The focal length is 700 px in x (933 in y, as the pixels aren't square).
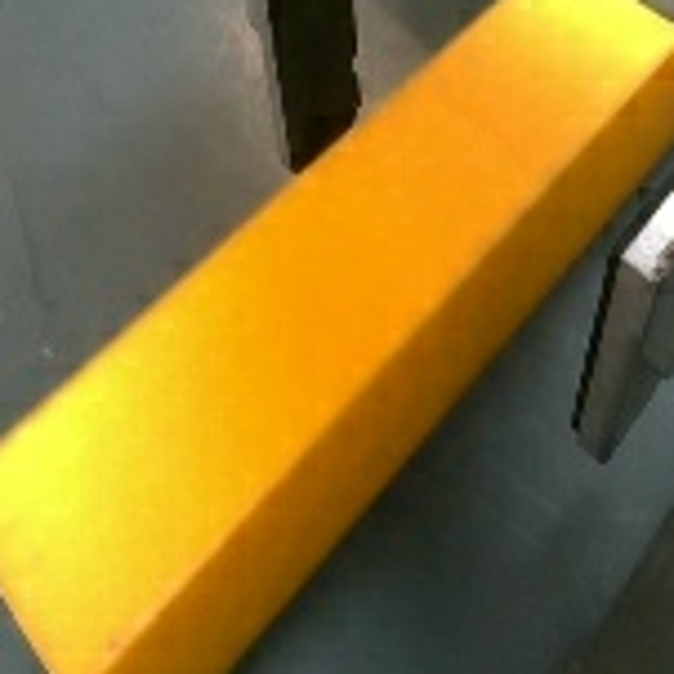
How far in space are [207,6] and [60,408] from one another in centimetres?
13.9

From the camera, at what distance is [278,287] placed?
13.4 centimetres

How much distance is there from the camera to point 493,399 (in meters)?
0.16

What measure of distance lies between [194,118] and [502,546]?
12.8 cm

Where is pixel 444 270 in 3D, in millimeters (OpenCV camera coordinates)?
(21, -10, 133)

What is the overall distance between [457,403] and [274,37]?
72 mm

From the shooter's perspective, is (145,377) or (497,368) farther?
(497,368)

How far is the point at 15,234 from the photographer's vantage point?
19.4 cm

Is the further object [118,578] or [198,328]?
[198,328]

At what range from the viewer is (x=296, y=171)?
0.554 ft

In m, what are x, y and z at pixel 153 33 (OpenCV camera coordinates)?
(-0.056, -0.070, 0.228)

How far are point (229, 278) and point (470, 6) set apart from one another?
0.435 ft

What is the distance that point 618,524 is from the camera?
0.478 feet

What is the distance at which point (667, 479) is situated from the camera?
149 mm

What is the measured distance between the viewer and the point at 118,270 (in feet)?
0.61

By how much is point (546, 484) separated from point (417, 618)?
0.04 meters

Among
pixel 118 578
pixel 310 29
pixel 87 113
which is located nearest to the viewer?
pixel 118 578

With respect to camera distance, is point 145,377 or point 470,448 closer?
point 145,377

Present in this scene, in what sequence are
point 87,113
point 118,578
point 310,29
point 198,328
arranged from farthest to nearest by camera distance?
1. point 87,113
2. point 310,29
3. point 198,328
4. point 118,578

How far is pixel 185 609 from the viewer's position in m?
0.11

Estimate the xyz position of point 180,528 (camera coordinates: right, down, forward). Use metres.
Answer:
(-0.025, 0.023, 0.113)

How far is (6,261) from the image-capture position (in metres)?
0.19

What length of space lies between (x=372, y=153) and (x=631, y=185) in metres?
0.07
